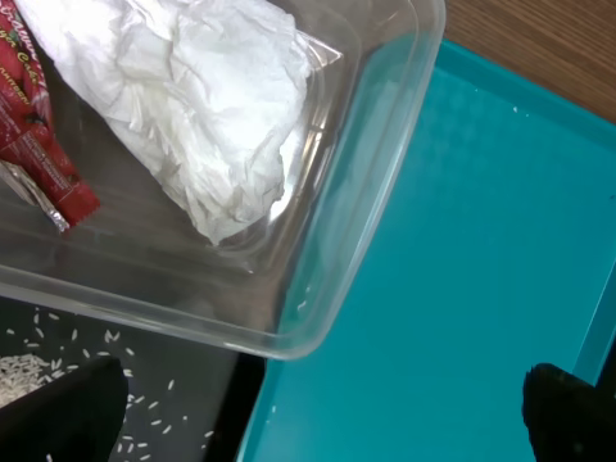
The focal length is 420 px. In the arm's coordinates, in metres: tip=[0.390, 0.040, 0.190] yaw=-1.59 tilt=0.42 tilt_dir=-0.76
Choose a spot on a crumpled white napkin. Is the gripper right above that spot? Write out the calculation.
Crumpled white napkin: pixel (199, 103)
Going straight down, the gripper lands at: (243, 240)
Gap right in the image ≈ -0.025 m
Gap up in the image ≈ 0.082 m
Image right, in the arm's axes = (cos(yaw), sin(yaw)) = (cos(-1.59), sin(-1.59)) = (-0.019, -1.000)
Image up, in the arm's axes = (-sin(yaw), cos(yaw)) = (1.000, -0.019)
Move = gap right × image right + gap up × image up = -0.025 × (-0.019, -1.000) + 0.082 × (1.000, -0.019) = (0.082, 0.023) m
Goal = tip + move = (0.390, 0.040) + (0.082, 0.023) = (0.472, 0.063) m
Length of the move = √(0.082² + 0.023²) = 0.085 m
Lined up (within 0.02 m)? 0.085 ≥ 0.02, so no
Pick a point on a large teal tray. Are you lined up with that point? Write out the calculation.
Large teal tray: pixel (493, 231)
Going straight down, the gripper lands at: (243, 240)
Gap right in the image ≈ 0.198 m
Gap up in the image ≈ -0.001 m
Image right, in the arm's axes = (cos(yaw), sin(yaw)) = (cos(-1.59), sin(-1.59)) = (-0.019, -1.000)
Image up, in the arm's axes = (-sin(yaw), cos(yaw)) = (1.000, -0.019)
Move = gap right × image right + gap up × image up = 0.198 × (-0.019, -1.000) + (-0.001) × (1.000, -0.019) = (-0.005, -0.198) m
Goal = tip + move = (0.390, 0.040) + (-0.005, -0.198) = (0.385, -0.158) m
Length of the move = √((-0.005)² + (-0.198)²) = 0.198 m
Lined up (within 0.02 m)? 0.198 ≥ 0.02, so no
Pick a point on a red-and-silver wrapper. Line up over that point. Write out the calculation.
Red-and-silver wrapper: pixel (5, 90)
Going straight down, the gripper lands at: (243, 240)
Gap right in the image ≈ -0.115 m
Gap up in the image ≈ 0.085 m
Image right, in the arm's axes = (cos(yaw), sin(yaw)) = (cos(-1.59), sin(-1.59)) = (-0.019, -1.000)
Image up, in the arm's axes = (-sin(yaw), cos(yaw)) = (1.000, -0.019)
Move = gap right × image right + gap up × image up = -0.115 × (-0.019, -1.000) + 0.085 × (1.000, -0.019) = (0.087, 0.113) m
Goal = tip + move = (0.390, 0.040) + (0.087, 0.113) = (0.477, 0.153) m
Length of the move = √(0.087² + 0.113²) = 0.143 m
Lined up to begin with (within 0.02 m)? 0.143 ≥ 0.02, so no
